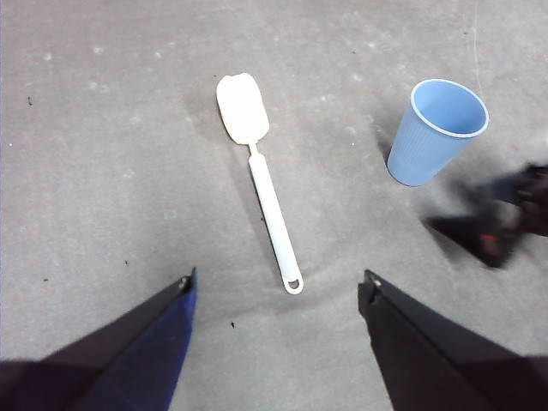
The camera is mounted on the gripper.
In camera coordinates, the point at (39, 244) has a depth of 0.39 meters.
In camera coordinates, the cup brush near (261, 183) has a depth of 0.44 meters.
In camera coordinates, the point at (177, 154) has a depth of 0.48 meters.
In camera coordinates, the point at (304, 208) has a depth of 0.45 meters.
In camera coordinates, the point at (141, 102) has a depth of 0.52 meters.
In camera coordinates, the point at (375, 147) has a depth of 0.52 meters.
